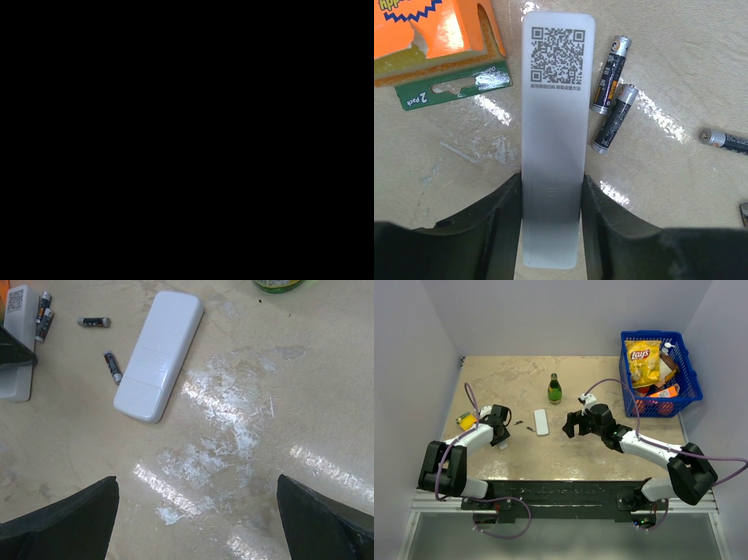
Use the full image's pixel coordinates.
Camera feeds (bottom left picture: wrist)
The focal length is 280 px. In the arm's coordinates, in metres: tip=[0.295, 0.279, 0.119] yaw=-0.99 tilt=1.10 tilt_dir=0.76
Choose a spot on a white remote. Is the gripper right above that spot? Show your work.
White remote: pixel (160, 351)
Going straight down, the gripper lands at: (237, 490)
Gap right in the picture ≈ -0.067 m
Gap up in the picture ≈ 0.136 m
Picture right, in the arm's axes = (cos(yaw), sin(yaw)) = (cos(-0.99), sin(-0.99)) = (0.549, -0.836)
Picture up, in the arm's axes = (-sin(yaw), cos(yaw)) = (0.836, 0.549)
Move = gap right × picture right + gap up × picture up = -0.067 × (0.549, -0.836) + 0.136 × (0.836, 0.549) = (0.077, 0.131) m
New position = tip + move = (0.295, 0.279) + (0.077, 0.131) = (0.372, 0.410) m
Distance to move = √(0.077² + 0.131²) = 0.152 m
Lined up (within 0.02 m)? 0.152 ≥ 0.02, so no
